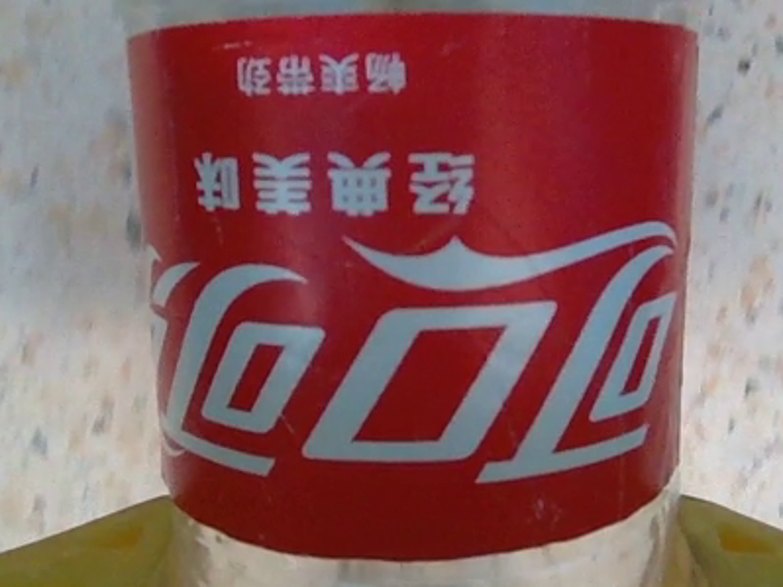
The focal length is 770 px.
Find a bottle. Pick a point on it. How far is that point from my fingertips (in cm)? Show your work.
Where the fingertips would meet: at (426, 546), depth ≈ 9.3 cm
Bottle: at (413, 46), depth ≈ 6.1 cm
Forward = object depth - fingertip depth = 6.1 - 9.3 = -3.2 cm
Right of the fingertips ≈ -0.2 cm
Down from the fingertips ≈ -5.2 cm
Straight-line distance = √(forward² + right² + down²) = √((-3.2)² + (-0.2)² + (-5.2)²) = 6.1 cm
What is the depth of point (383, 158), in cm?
6.2
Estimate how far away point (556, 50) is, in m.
0.064
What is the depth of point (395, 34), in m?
0.061
